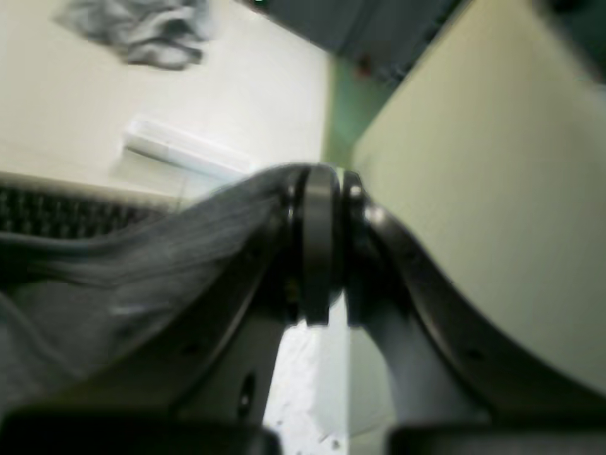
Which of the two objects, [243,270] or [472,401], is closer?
[472,401]

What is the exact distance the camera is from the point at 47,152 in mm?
526

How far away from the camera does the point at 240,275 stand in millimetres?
79

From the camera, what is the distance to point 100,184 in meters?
0.534

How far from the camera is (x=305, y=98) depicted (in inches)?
36.47

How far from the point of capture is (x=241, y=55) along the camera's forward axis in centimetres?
89.0

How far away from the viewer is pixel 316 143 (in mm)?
840

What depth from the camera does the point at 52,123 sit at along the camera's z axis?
555 mm

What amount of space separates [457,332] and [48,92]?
71.5cm

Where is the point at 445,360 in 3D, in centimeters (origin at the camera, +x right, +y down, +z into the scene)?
(2.3, 2.2, 5.4)

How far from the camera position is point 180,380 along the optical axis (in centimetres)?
5.3

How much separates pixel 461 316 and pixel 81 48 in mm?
815

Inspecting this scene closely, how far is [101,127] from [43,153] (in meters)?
0.100

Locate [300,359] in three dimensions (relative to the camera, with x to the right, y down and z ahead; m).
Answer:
(-0.002, 0.201, 0.530)

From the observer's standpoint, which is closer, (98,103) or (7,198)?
(7,198)

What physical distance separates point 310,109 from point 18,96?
58.3 cm

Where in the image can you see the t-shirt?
(84, 284)
